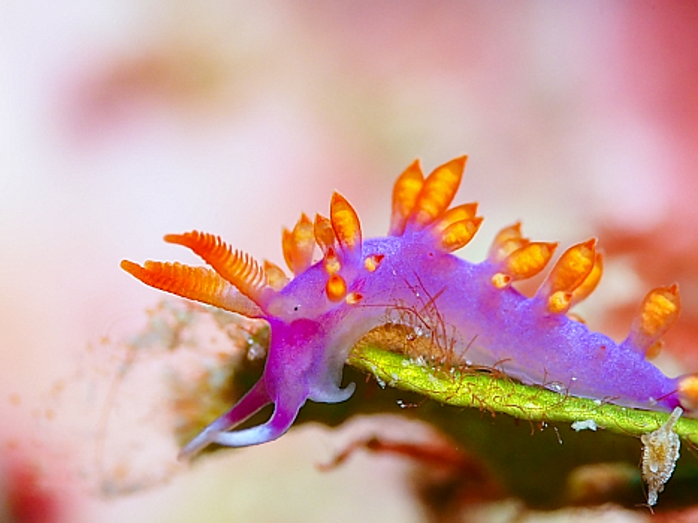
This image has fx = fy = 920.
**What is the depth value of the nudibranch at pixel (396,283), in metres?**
0.023 m.

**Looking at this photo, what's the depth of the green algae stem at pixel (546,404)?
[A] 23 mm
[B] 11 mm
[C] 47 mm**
[A] 23 mm

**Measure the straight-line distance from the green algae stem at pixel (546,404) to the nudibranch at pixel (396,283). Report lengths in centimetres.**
0.5 cm.

